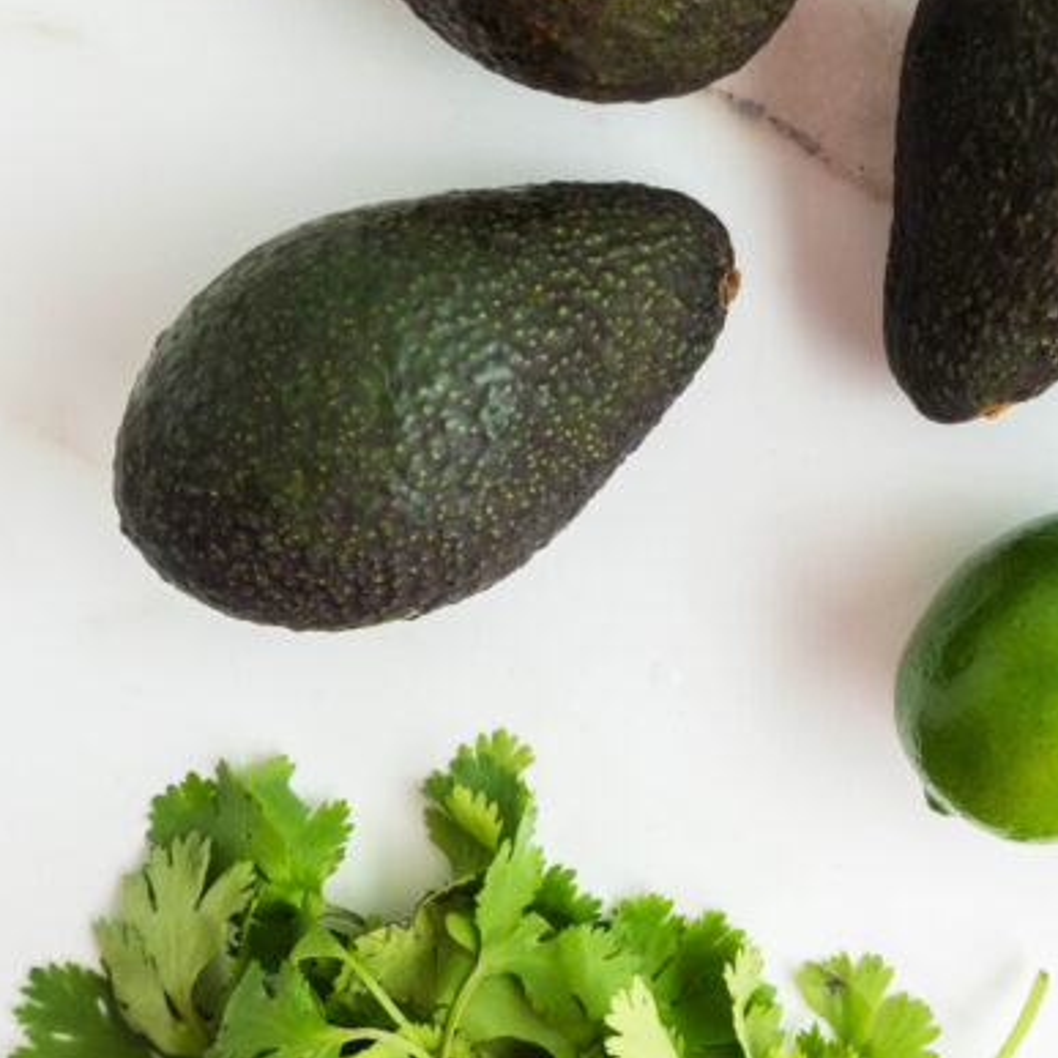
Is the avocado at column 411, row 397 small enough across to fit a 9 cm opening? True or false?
True
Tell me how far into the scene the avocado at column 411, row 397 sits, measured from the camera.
Around 40.4 cm
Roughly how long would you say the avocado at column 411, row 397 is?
Around 10.0 cm
